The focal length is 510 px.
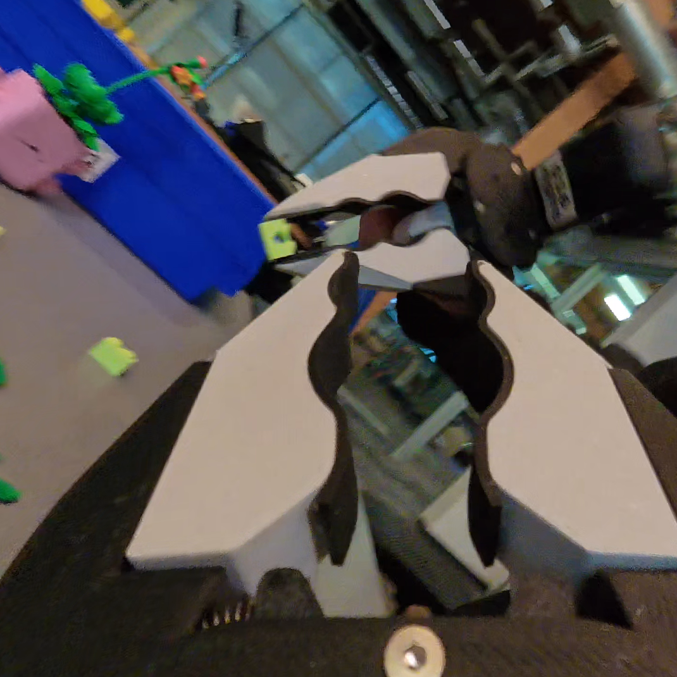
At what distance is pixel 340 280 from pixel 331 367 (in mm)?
30

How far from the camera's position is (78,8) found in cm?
36.4

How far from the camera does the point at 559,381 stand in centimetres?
8.5

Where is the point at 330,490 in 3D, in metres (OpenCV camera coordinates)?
(0.000, 0.021, 0.074)

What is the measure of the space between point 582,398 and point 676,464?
17 mm

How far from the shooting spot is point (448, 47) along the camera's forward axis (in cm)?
431.7

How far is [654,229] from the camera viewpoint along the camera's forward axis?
354.0 centimetres

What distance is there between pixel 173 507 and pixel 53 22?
0.409m

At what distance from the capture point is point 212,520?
7.2 centimetres

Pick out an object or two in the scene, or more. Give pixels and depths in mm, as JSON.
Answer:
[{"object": "lime brick", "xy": [277, 238], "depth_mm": 228}, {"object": "pink model", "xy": [12, 125], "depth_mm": 308}, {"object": "blue bin", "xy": [151, 176], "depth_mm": 406}]

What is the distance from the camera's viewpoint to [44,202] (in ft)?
1.189

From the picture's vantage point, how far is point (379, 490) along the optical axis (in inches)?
127.77

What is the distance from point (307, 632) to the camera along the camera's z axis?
0.181 ft

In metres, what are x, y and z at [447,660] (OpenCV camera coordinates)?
(0.012, 0.032, 0.051)
